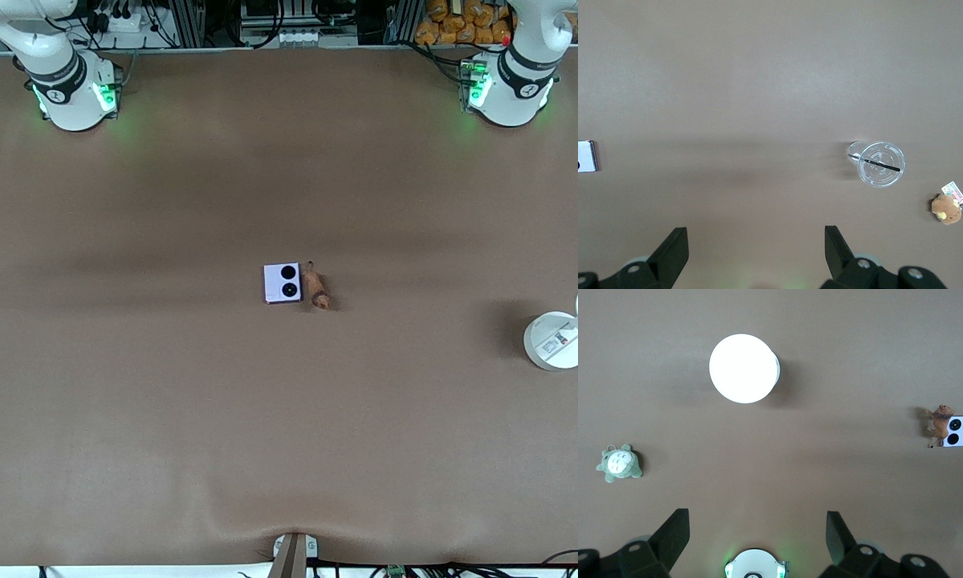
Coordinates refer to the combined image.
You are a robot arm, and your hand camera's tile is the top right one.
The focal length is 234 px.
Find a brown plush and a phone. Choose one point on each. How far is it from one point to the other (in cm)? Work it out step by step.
Brown plush: at (945, 208), depth ≈ 60.5 cm
Phone: at (587, 155), depth ≈ 62.4 cm
Offset in the image plane ≈ 96.6 cm
Depth offset = 62.4 - 60.5 = 1.9 cm
Distance = sqrt(offset in the image plane^2 + depth offset^2) = sqrt(96.6^2 + 1.9^2) = 96.6 cm
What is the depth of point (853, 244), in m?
0.658
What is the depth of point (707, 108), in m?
0.612
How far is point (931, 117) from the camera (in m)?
0.597
